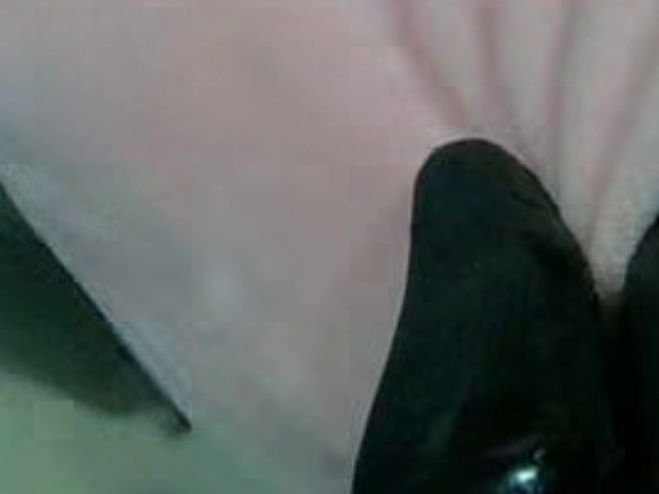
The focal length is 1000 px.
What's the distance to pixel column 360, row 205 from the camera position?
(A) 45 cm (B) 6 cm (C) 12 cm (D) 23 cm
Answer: (C)
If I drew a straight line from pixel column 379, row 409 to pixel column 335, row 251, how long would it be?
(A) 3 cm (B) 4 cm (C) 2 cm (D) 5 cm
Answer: (D)
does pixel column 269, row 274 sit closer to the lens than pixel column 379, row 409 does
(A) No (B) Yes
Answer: (A)
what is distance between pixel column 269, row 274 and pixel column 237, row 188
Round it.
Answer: 1 cm.
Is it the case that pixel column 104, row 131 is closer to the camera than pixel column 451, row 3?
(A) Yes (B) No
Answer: (B)
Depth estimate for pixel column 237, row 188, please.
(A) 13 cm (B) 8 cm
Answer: (A)
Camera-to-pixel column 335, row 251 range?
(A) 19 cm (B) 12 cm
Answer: (B)
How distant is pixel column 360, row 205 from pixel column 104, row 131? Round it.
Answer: 4 cm.
